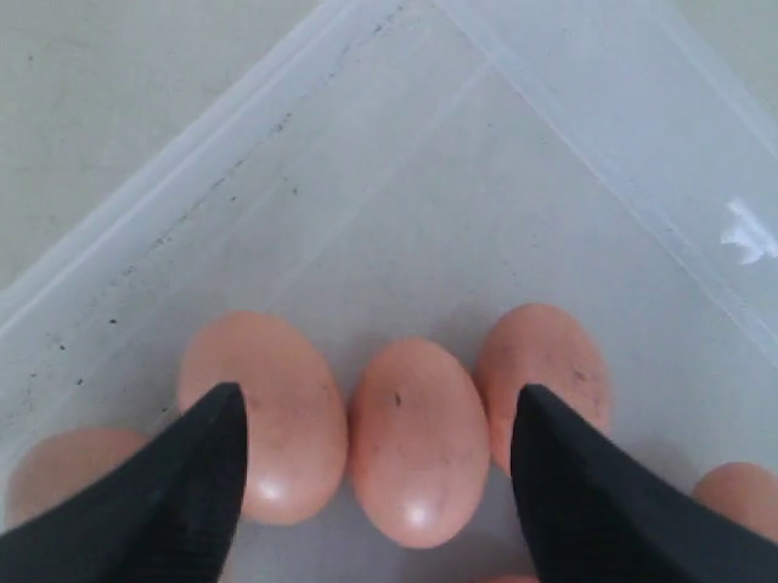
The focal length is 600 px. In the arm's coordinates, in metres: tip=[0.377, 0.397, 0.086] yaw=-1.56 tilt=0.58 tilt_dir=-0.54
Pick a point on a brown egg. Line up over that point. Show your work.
Brown egg: at (419, 437)
Going straight down, the gripper lands at: (330, 404)
Gap right in the picture: about 0.025 m
Gap up in the picture: about -0.009 m
Picture right, in the arm's axes = (cos(yaw), sin(yaw)) = (cos(-1.56), sin(-1.56)) = (0.011, -1.000)
Picture up, in the arm's axes = (-sin(yaw), cos(yaw)) = (1.000, 0.011)
Move = gap right * picture right + gap up * picture up = 0.025 * (0.011, -1.000) + (-0.009) * (1.000, 0.011) = (-0.009, -0.025) m
Target = tip + move = (0.377, 0.397) + (-0.009, -0.025) = (0.368, 0.372) m
Length of the move = sqrt((-0.009)^2 + (-0.025)^2) = 0.027 m
Lined up before the move (within 0.02 m)? 0.027 >= 0.02, so no
